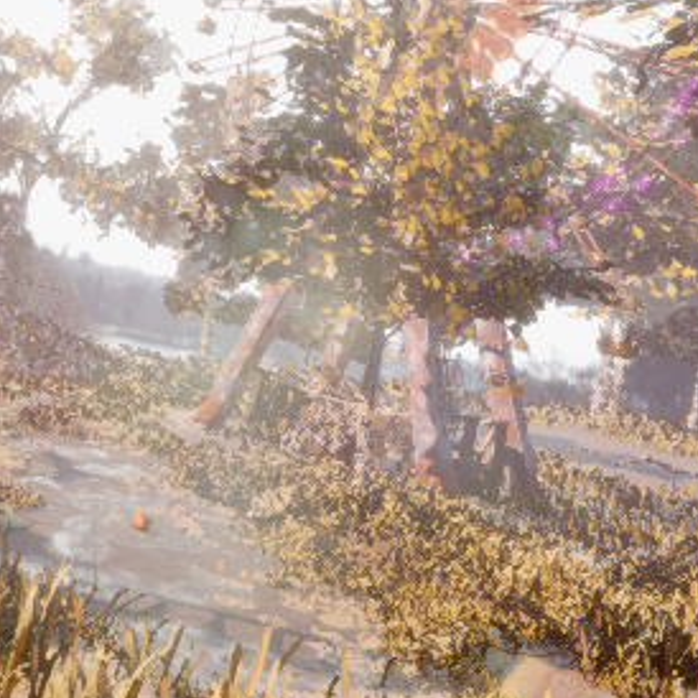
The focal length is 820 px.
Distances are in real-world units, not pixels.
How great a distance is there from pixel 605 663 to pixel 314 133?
641 inches

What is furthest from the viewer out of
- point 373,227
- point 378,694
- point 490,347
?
point 490,347

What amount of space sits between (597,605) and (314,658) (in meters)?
5.43

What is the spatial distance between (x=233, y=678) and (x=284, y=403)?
39.3 metres

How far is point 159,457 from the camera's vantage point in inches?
1435

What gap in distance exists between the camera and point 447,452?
39.6m

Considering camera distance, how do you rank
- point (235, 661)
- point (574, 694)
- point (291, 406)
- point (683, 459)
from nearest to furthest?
point (235, 661) < point (574, 694) < point (291, 406) < point (683, 459)

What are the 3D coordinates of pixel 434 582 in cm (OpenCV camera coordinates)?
(177, 532, 2182)

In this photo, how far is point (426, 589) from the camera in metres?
22.5

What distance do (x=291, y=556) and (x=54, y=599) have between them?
1438cm

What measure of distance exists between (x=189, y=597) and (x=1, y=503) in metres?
6.53

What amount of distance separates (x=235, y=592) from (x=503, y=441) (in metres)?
25.8

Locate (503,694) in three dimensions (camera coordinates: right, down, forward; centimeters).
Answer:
(236, 559, 1600)

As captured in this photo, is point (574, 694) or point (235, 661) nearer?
point (235, 661)

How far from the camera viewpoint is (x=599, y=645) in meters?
16.3

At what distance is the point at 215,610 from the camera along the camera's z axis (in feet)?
62.1

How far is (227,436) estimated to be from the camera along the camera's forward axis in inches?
1738

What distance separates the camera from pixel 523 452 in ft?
150

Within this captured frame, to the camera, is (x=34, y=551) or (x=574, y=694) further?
(x=34, y=551)

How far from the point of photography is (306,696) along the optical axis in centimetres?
1574

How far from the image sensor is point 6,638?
33.7ft

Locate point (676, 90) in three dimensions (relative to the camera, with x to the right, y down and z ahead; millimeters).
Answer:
(25412, -20938, 67463)
